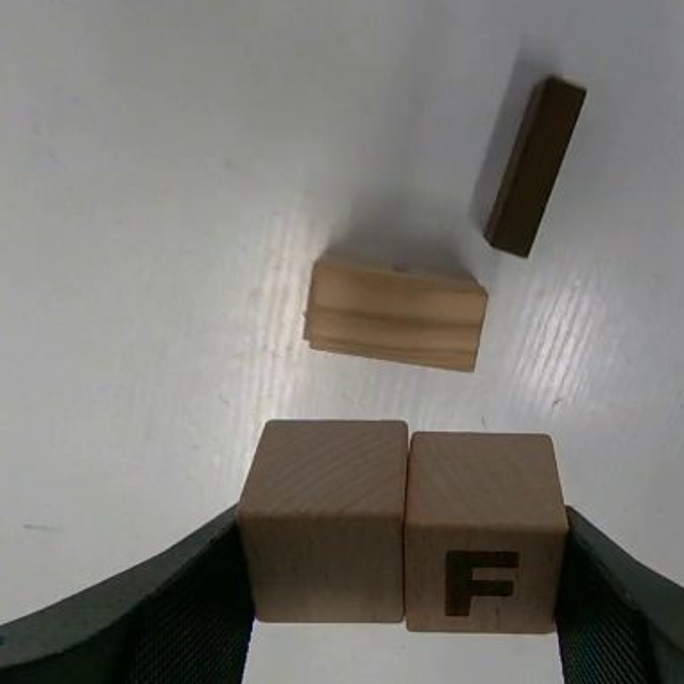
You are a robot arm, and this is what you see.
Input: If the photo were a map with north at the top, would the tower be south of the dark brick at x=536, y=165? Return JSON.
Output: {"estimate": "yes"}
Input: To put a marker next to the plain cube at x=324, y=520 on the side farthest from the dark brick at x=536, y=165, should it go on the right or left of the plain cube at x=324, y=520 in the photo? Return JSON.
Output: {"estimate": "left"}
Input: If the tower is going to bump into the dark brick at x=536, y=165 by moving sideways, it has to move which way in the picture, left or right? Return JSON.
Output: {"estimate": "right"}
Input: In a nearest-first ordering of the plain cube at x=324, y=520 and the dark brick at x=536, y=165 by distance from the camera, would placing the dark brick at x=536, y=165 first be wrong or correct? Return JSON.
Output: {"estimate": "wrong"}
